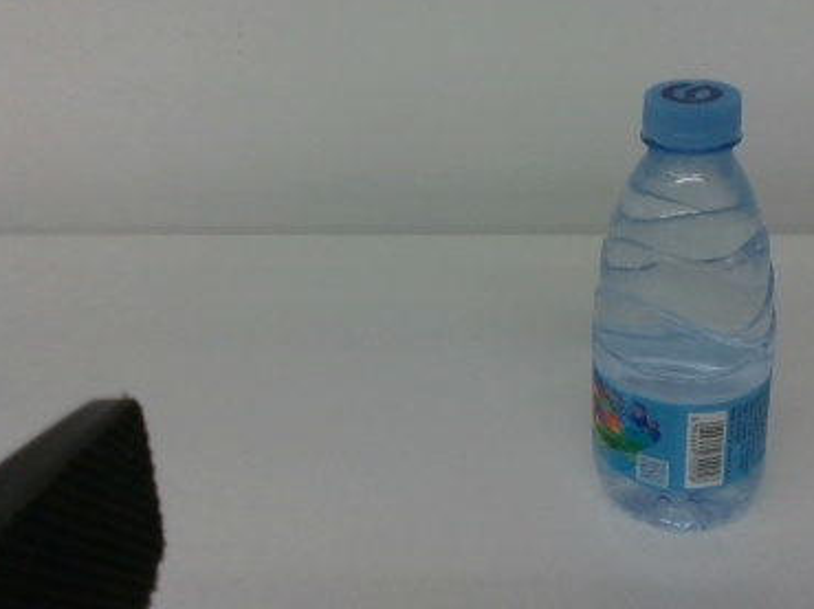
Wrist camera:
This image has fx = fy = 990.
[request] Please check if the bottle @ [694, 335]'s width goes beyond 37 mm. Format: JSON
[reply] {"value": true}
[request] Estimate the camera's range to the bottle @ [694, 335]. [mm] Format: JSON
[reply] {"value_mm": 339}
